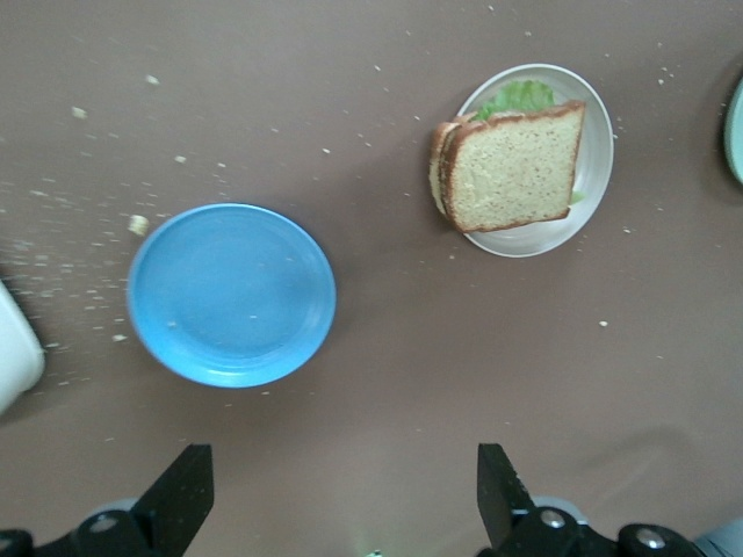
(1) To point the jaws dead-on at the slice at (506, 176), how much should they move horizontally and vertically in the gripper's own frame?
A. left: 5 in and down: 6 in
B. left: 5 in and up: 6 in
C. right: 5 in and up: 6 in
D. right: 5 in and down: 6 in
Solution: C
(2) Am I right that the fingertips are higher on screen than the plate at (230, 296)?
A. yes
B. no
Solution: B
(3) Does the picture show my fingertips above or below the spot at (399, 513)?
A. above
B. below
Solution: A
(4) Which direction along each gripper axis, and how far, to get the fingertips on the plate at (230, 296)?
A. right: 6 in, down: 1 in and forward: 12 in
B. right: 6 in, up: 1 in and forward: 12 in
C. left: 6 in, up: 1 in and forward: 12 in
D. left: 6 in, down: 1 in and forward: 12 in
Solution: C
